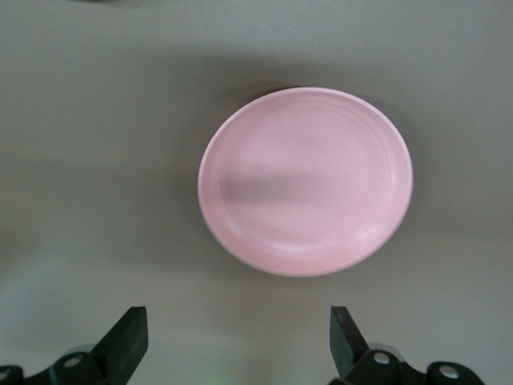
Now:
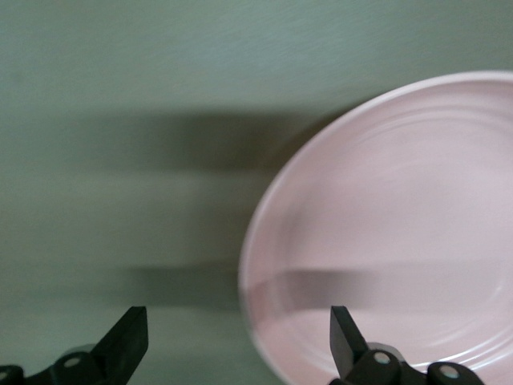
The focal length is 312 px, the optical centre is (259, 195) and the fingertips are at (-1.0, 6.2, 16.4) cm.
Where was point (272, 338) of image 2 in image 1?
[213, 211]
